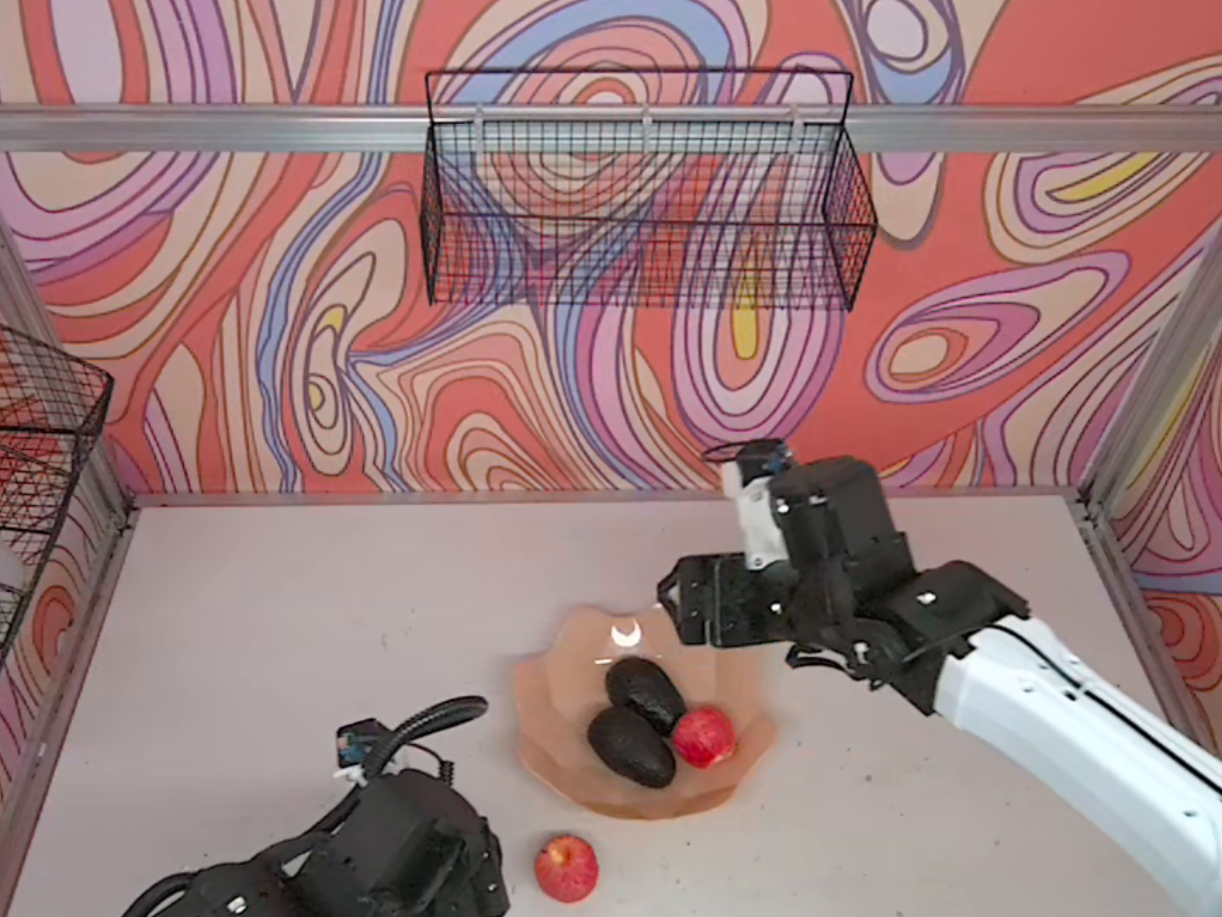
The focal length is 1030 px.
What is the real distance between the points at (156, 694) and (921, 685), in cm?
108.4
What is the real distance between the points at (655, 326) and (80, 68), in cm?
58.7
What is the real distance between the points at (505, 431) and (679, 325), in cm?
23.9
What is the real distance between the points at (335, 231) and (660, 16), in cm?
36.3
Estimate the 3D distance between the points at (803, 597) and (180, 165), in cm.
71.4
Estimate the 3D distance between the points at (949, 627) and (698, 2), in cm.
61.3
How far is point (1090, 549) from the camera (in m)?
1.227
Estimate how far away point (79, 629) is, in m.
1.165
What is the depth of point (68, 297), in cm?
105.4
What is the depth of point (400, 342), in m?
1.109
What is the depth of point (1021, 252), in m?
1.056
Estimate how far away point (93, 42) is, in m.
0.876
